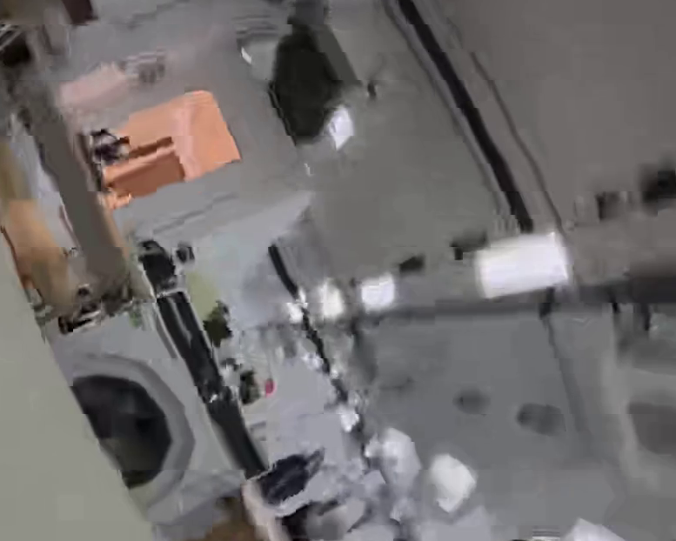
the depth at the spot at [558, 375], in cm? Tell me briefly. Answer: Somewhere near 678 centimeters.
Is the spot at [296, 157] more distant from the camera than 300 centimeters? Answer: yes
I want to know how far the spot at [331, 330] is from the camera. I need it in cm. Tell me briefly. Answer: Roughly 909 centimeters from the viewpoint.
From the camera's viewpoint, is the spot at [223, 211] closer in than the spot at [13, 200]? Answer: no
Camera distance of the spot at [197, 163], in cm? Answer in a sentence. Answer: The spot at [197, 163] sits about 653 centimeters away.
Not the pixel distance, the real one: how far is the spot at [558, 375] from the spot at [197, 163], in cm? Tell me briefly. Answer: Best guess: 594 centimeters.
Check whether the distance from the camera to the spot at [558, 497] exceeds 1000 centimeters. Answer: no
